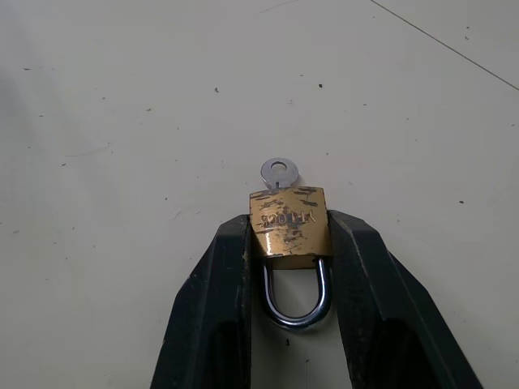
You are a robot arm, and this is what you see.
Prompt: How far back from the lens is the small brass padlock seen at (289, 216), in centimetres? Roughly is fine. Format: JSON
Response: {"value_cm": 9}

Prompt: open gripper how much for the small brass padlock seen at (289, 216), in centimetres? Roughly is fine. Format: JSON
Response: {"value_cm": 2}

